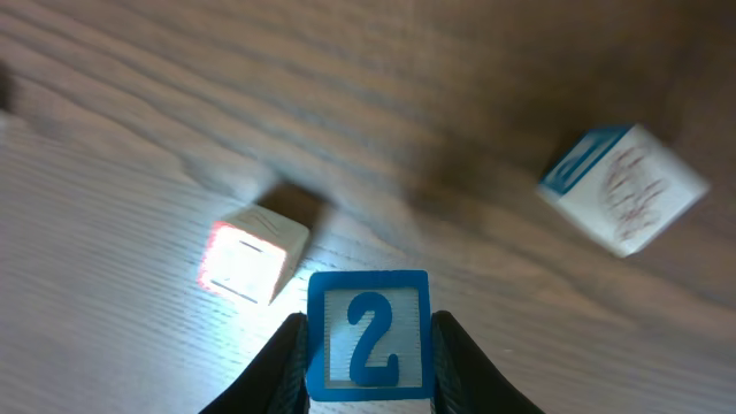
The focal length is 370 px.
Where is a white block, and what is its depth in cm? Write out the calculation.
Pixel: (619, 185)
Endpoints: (575, 146), (665, 226)
Span in the image = sqrt((665 - 575)**2 + (226 - 146)**2) = 120 px
Actual span ~ 3.8 cm
Distance from the camera = focal length * actual span / span in the image = 370 * 3.8 / 120 = 11.7 cm
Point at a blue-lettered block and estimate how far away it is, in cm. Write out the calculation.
Pixel: (369, 314)
Endpoints: (308, 337), (429, 334)
Span in the image = sqrt((429 - 308)**2 + (337 - 334)**2) = 121 px
Actual span ~ 2.8 cm
Distance from the camera = focal length * actual span / span in the image = 370 * 2.8 / 121 = 8.6 cm
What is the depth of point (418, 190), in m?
0.16
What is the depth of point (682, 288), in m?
0.15
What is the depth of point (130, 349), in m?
0.20
